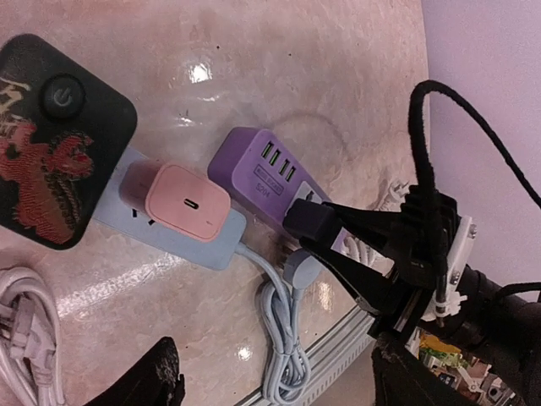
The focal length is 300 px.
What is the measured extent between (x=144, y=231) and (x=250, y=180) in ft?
0.26

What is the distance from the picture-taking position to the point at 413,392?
62 mm

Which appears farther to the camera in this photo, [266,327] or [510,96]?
[510,96]

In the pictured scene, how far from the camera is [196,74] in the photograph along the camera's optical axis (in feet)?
0.62

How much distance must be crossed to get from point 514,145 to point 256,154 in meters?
0.61

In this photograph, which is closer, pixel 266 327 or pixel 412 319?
pixel 412 319

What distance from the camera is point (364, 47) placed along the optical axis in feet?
1.09

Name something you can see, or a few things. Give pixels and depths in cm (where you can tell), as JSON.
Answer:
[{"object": "black cube", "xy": [55, 139], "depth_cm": 7.2}, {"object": "pink plug", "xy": [176, 201], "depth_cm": 12.4}, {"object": "blue strip", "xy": [215, 247]}]

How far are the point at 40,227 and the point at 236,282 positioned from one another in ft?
0.63

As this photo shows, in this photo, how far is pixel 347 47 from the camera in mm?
307

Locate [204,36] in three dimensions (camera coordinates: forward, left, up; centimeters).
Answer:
(18.7, 4.8, 11.9)

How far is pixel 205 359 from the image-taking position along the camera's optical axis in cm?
24.1

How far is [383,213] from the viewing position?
0.661ft

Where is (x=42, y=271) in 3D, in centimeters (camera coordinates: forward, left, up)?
(13.9, 13.6, -4.0)

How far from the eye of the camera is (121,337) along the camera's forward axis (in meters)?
0.18

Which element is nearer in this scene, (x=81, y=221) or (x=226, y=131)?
(x=81, y=221)

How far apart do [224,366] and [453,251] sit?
235 millimetres

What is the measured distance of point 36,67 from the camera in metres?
0.06
